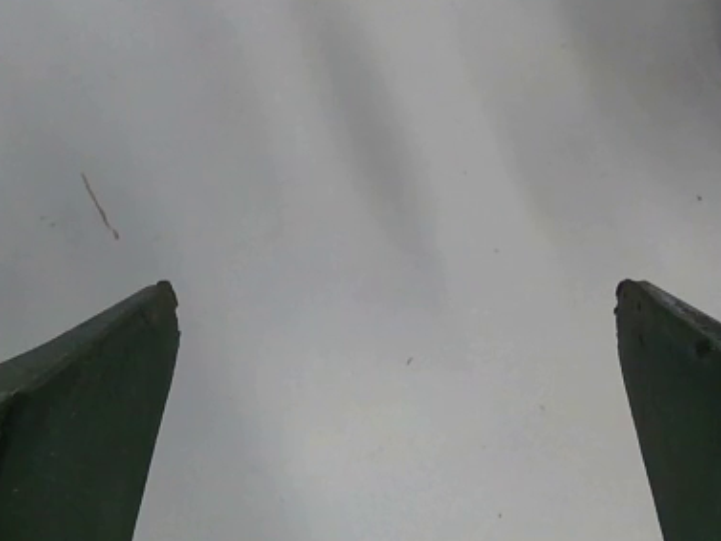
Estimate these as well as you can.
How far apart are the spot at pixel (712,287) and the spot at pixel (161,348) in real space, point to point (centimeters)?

22.4 centimeters.

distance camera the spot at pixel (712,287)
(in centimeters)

28.5 centimeters.

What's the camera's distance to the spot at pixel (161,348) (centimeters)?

14.8 centimeters.

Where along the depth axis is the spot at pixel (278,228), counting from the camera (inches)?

10.5 inches.

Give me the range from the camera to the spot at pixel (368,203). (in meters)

0.269 meters.

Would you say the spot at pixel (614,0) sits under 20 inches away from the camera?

Yes.

